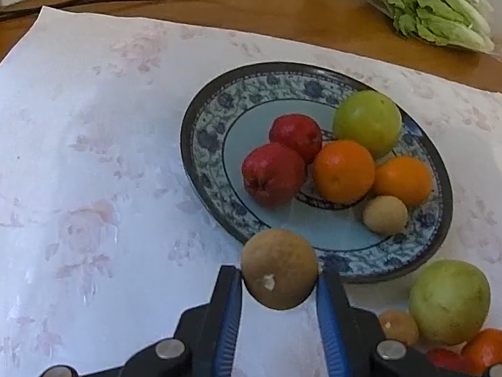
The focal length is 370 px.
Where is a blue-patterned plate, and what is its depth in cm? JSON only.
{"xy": [228, 120], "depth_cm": 23.4}
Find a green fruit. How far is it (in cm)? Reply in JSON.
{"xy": [450, 292], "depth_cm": 15.8}
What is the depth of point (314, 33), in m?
0.370
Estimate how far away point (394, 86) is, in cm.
33.3
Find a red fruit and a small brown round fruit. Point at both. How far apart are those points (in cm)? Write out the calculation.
Red fruit: pixel (275, 171), depth ≈ 18.5 cm
Small brown round fruit: pixel (278, 262), depth ≈ 11.4 cm
Difference across the image ≈ 3.0 cm
Depth difference = 18.5 - 11.4 = 7.1 cm
Distance = √(difference across the image² + depth difference²) = √(3.0² + 7.1²) = 7.7 cm
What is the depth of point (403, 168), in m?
0.210
